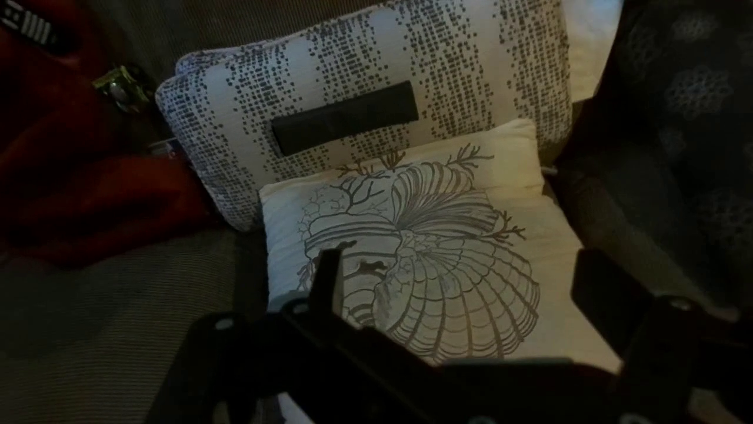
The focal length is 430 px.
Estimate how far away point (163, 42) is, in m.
0.693
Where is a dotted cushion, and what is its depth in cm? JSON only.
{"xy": [477, 50], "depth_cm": 54.8}
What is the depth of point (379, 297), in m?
0.489
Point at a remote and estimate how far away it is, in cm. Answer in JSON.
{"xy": [22, 21], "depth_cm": 62.5}
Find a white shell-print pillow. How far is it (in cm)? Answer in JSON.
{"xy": [459, 243], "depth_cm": 52.1}
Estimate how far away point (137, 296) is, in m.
0.666
